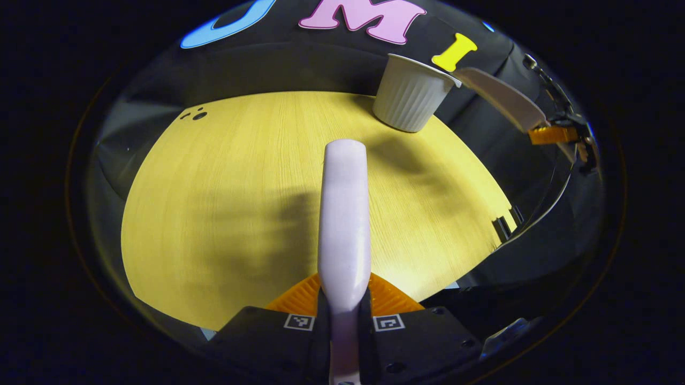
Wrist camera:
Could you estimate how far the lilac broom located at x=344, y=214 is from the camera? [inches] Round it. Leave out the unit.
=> 5
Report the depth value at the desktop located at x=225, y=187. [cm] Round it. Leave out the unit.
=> 23
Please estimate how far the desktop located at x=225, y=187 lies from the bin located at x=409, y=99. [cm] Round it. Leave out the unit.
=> 46
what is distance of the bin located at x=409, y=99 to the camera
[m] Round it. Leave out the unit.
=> 0.35
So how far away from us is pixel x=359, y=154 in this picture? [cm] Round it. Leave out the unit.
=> 14
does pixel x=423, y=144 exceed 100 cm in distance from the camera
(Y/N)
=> N
